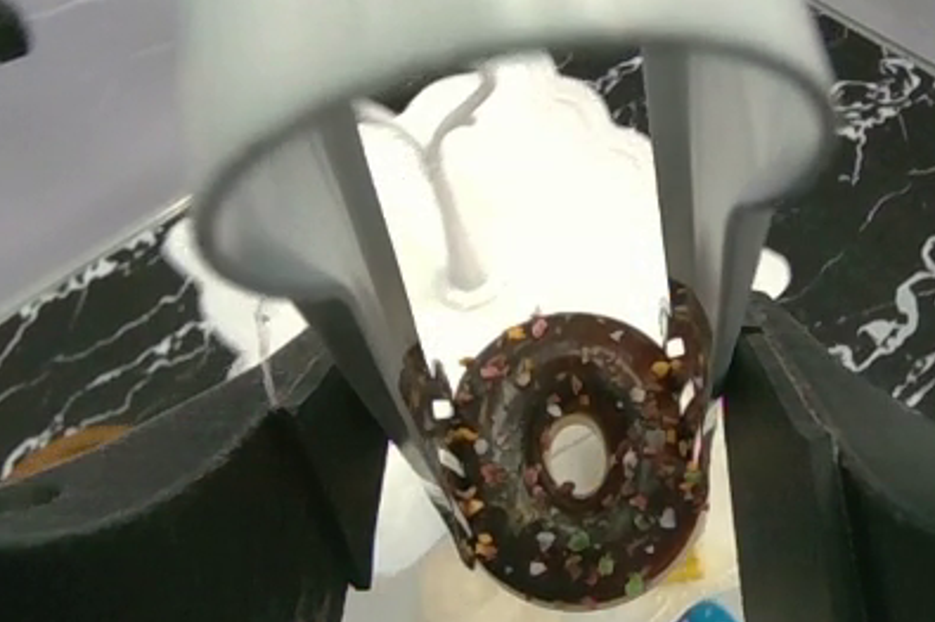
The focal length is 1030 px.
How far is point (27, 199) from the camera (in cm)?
67.2
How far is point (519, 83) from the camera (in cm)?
37.6
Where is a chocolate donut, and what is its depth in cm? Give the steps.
Pixel: (571, 545)
Edge pixels: (539, 315), (639, 593)
Size in pixels = sqrt((639 - 539)^2 + (593 - 315)^2) = 295 px
True size: about 3.7 cm
Depth = focal length * true size / size in pixels = 1030 * 3.7 / 295 = 12.9 cm
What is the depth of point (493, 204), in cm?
34.5
